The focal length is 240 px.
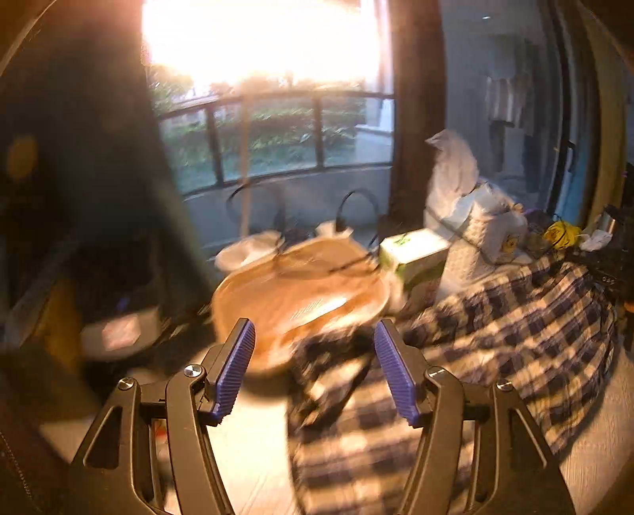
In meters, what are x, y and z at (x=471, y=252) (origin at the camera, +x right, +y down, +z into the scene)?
(0.235, -0.014, 0.313)

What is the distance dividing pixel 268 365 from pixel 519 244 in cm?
52.8

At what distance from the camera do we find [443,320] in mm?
251

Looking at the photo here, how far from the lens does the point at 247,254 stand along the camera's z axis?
10.82 inches

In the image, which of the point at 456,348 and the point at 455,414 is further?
the point at 456,348

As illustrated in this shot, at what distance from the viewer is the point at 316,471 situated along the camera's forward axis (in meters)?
0.137

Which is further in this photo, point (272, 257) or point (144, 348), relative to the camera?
point (272, 257)

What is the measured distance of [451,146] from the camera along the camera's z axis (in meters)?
0.331

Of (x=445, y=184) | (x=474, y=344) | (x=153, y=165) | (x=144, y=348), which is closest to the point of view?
(x=144, y=348)

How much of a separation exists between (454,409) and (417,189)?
1.287 feet

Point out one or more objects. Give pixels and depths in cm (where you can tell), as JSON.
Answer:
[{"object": "white bag", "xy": [456, 178], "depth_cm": 32.0}, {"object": "green-and-white box", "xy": [414, 252], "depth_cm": 22.2}, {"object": "wooden tray", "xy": [301, 297], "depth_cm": 22.7}, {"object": "pale table", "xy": [258, 448], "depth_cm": 16.0}, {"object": "window", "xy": [258, 48]}, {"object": "pants", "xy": [495, 325], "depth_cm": 23.9}]

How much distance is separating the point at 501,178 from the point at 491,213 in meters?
1.780

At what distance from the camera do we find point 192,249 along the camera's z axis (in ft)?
0.763

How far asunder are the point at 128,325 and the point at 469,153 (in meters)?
0.507

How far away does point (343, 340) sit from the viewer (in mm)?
201

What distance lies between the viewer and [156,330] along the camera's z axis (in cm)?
15.0

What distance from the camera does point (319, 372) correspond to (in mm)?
192

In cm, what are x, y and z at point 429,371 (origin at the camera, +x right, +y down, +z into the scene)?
(3.9, 3.8, 7.2)
